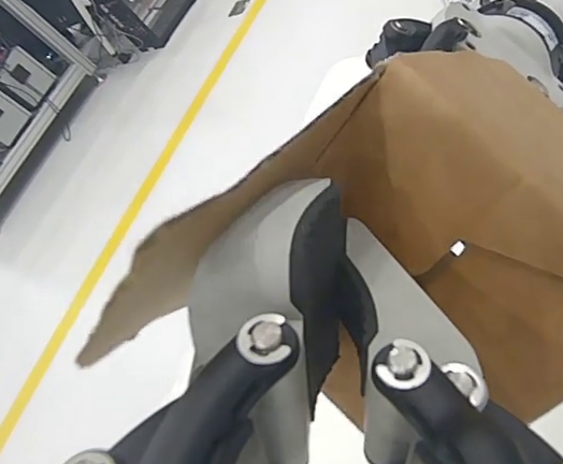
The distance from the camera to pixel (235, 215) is twelve centimetres.
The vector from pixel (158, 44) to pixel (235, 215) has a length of three hundred eleven centimetres.
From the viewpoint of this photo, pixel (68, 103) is three hundred thirty-four centimetres away.
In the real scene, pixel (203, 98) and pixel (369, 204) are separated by two hundred thirty-seven centimetres, point to point.
